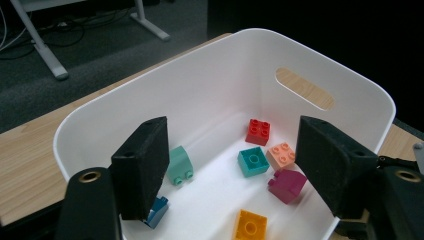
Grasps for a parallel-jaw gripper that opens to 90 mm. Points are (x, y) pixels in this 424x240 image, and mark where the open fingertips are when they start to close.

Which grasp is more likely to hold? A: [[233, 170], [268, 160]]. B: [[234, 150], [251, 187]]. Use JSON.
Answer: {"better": "B", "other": "blocked"}

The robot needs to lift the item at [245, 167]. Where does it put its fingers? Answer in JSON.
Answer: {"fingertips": [[245, 144], [257, 189]]}

